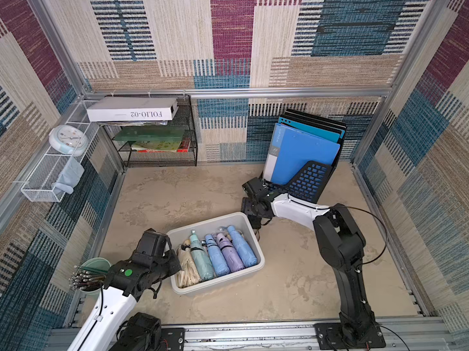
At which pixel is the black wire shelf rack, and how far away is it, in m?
(172, 142), 1.043 m
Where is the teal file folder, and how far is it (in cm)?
(281, 119), 96.0 cm
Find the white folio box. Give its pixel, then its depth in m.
(129, 112), 0.801 m
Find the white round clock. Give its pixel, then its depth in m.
(71, 140), 0.769 m
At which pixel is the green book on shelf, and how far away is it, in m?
(139, 137), 0.950 m
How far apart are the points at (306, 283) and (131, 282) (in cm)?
60.6
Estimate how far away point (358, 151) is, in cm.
120.6
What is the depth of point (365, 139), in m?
1.14
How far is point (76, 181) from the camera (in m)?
0.72
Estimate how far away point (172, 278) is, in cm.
73.3
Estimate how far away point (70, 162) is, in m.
0.71
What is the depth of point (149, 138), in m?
0.95
